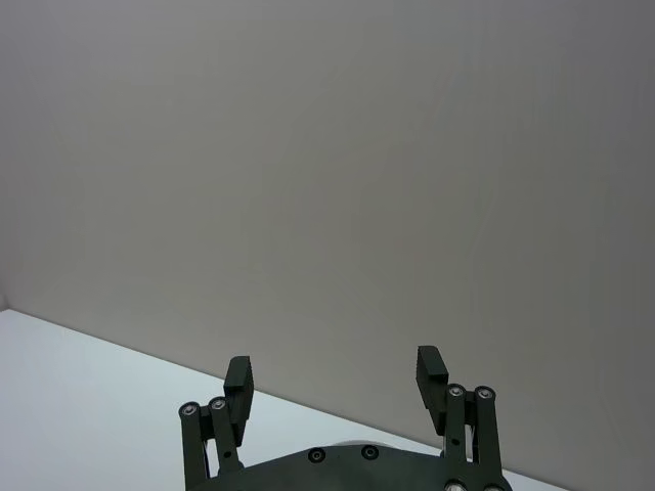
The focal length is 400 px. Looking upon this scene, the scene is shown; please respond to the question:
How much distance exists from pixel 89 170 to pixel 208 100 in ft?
0.712

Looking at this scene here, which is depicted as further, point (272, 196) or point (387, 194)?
point (272, 196)

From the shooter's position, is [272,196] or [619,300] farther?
[272,196]

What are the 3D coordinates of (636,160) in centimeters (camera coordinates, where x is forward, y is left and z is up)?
(23.8, -18.5, 5.1)

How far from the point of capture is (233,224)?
16.08 inches

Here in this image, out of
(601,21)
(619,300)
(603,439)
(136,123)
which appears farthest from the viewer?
(136,123)

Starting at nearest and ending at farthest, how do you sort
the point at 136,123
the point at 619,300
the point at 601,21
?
the point at 601,21 < the point at 619,300 < the point at 136,123

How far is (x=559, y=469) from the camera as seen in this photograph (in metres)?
0.321

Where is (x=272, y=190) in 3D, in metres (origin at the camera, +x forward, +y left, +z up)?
(0.372, 0.048, 0.051)

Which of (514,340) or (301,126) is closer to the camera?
(514,340)

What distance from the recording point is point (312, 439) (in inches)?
15.69

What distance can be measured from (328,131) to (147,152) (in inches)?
8.70

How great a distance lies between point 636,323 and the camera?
0.866 feet

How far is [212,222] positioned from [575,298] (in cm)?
33.1

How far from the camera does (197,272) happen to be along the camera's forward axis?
457 millimetres

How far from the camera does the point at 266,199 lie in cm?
37.9

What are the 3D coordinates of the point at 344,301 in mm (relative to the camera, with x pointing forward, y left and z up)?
(372, -18, -51)

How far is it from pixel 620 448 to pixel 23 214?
77.0 centimetres

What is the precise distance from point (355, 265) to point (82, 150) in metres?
0.371

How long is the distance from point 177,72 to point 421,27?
0.233m

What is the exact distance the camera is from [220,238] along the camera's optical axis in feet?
1.389

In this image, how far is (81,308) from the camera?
606 millimetres

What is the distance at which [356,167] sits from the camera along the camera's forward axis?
12.81 inches
